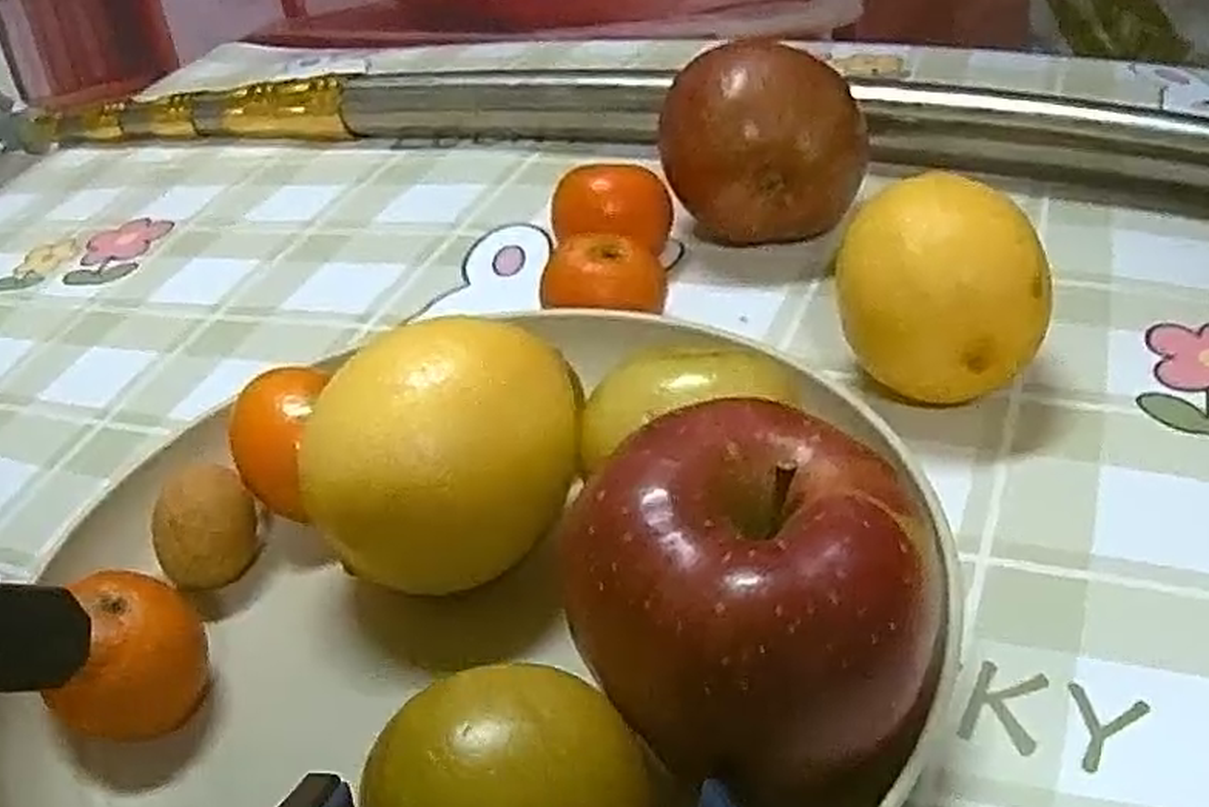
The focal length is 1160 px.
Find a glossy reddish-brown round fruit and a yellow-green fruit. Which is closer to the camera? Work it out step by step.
Glossy reddish-brown round fruit: pixel (764, 147), depth: about 31.8 cm
Yellow-green fruit: pixel (438, 454), depth: about 22.2 cm
Compare the depths: 22.2 < 31.8
Answer: yellow-green fruit
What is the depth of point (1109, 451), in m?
0.252
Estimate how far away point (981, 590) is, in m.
0.228
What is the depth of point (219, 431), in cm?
28.4
